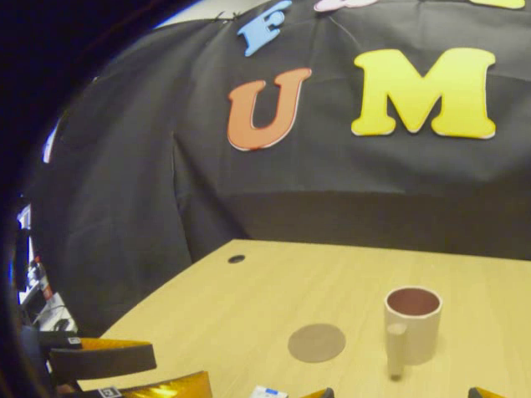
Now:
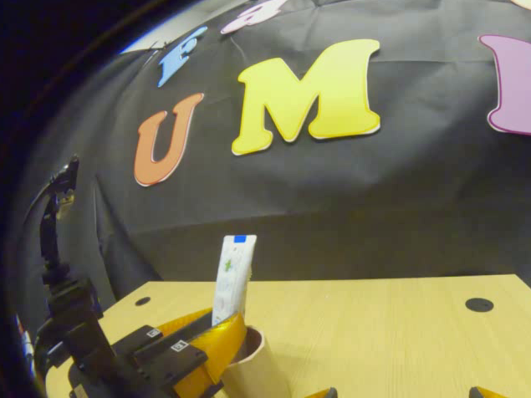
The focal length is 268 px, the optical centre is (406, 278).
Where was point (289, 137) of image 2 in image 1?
[413, 128]
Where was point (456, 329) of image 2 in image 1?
out of view
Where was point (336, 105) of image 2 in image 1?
[458, 108]
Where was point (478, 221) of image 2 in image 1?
out of view
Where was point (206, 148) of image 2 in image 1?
[320, 123]
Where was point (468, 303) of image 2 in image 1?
out of view
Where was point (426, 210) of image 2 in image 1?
[522, 206]
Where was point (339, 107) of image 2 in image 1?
[461, 110]
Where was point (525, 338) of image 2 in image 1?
out of view
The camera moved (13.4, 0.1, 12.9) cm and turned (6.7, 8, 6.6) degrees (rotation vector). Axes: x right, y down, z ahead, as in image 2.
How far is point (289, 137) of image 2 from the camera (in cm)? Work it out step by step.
Same point in image 1: (413, 128)
Lens distortion: too large to triangulate
Depth ≈ 43.2 cm
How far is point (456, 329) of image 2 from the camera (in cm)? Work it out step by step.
Same point in image 1: out of view, so can't triangulate
Depth ≈ 41.3 cm
